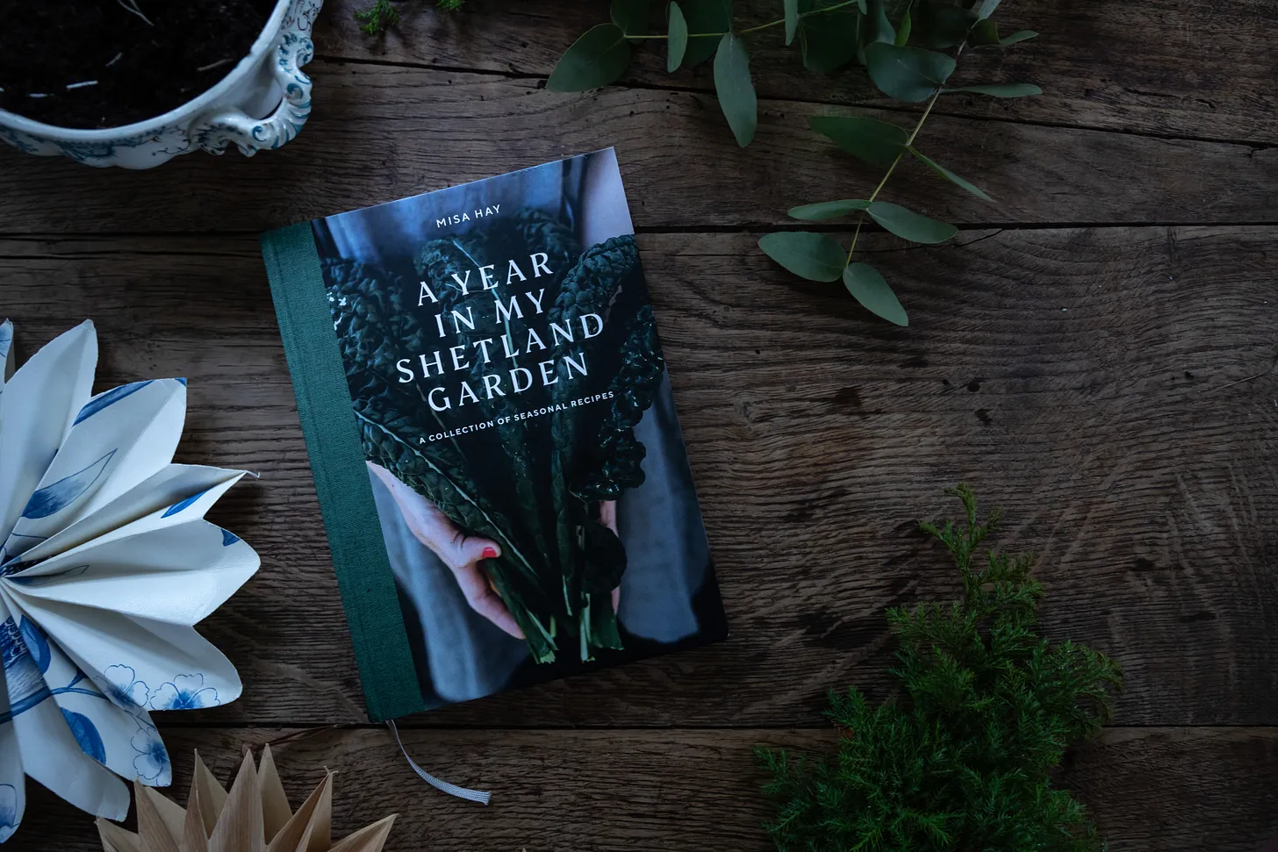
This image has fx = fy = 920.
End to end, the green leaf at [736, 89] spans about 5.3 cm.
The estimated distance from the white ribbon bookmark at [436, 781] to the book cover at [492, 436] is 17.3 cm.
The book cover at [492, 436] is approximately 17.7 cm in width.
